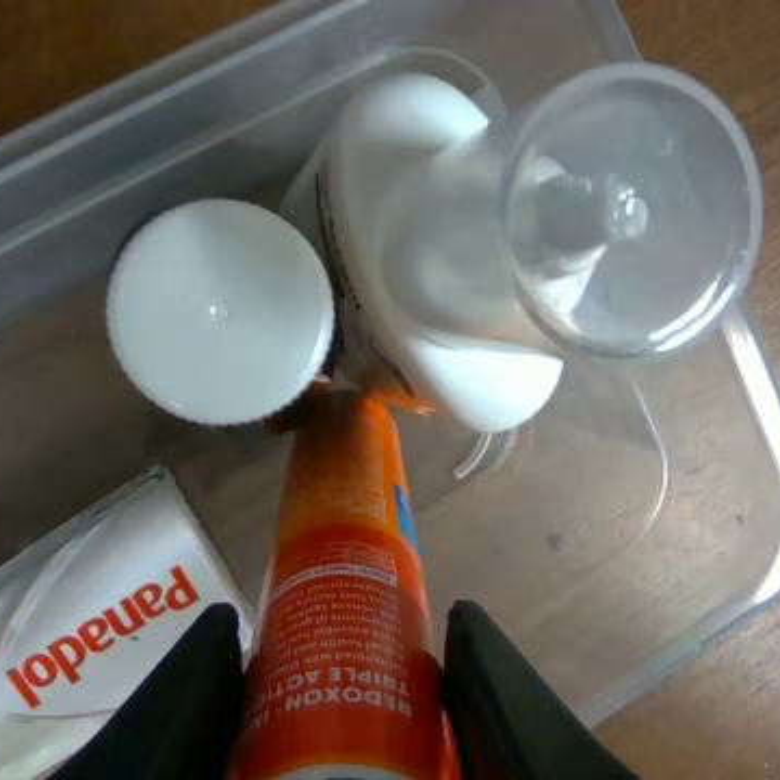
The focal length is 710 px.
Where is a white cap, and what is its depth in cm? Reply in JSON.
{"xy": [222, 302], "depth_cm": 9.1}
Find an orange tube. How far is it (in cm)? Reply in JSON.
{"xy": [341, 713], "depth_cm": 6.7}
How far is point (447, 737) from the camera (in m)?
0.08
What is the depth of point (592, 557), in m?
0.24
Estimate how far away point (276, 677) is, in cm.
7.5
